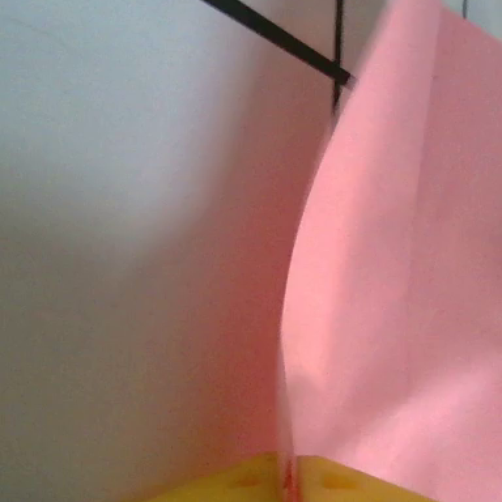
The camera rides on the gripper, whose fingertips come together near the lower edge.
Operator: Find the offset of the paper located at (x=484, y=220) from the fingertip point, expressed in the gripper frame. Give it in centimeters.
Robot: You'd move 5.0cm to the right, 3.1cm up and 5.5cm forward.
